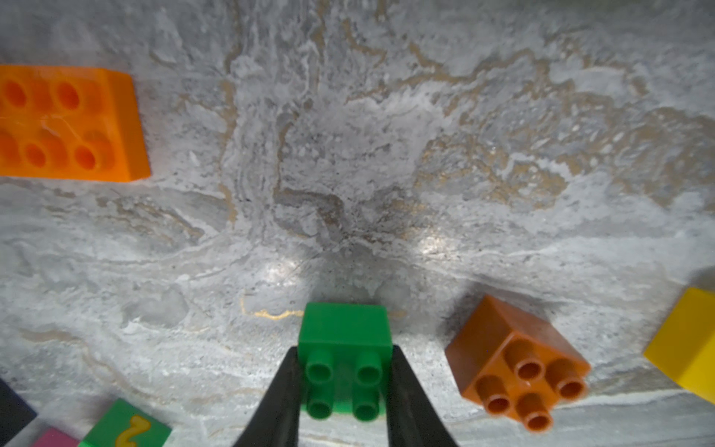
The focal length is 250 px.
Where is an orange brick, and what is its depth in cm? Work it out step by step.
Location: (70, 127)
Edge pixels: (73, 178), (76, 67)
Apparent size = sqrt((76 - 73)**2 + (178 - 67)**2) = 111 px
Physical size ~ 3.3 cm
Depth = focal length * physical size / apparent size = 250 * 3.3 / 111 = 7.4 cm
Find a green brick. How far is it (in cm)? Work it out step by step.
Location: (343, 339)
Edge pixels: (298, 359), (389, 364)
Apparent size = sqrt((389 - 298)**2 + (364 - 359)**2) = 91 px
Physical size ~ 3.0 cm
Depth = focal length * physical size / apparent size = 250 * 3.0 / 91 = 8.2 cm
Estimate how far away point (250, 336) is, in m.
0.111
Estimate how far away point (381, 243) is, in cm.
9.6
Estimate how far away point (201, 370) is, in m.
0.118
